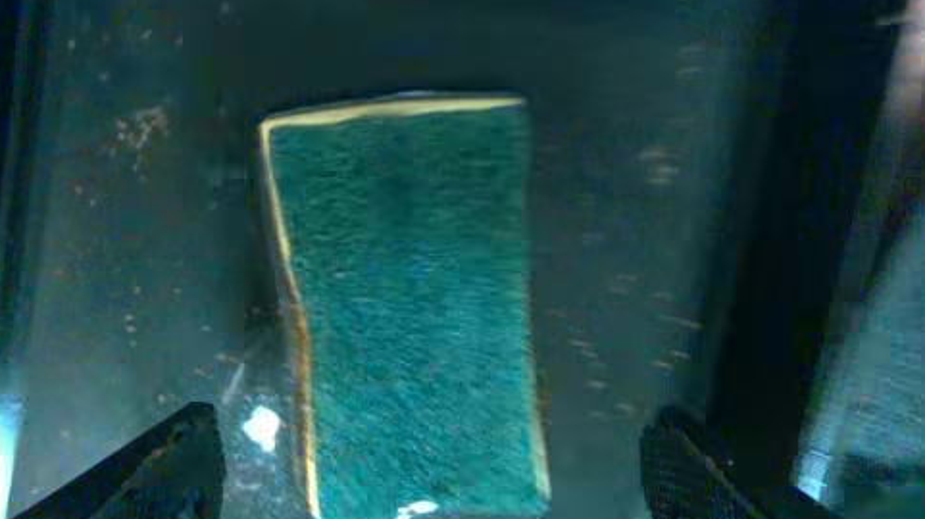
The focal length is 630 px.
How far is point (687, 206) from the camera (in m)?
0.161
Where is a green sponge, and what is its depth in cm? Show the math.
Location: (397, 170)
Endpoints: (391, 98), (422, 508)
Apparent size = √((422 − 391)² + (508 − 98)²) = 411 px
Real size ≈ 8.7 cm
Depth = focal length × real size / apparent size = 630 × 8.7 / 411 = 13.3 cm
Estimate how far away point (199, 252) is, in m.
0.149
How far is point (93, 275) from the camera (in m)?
0.146
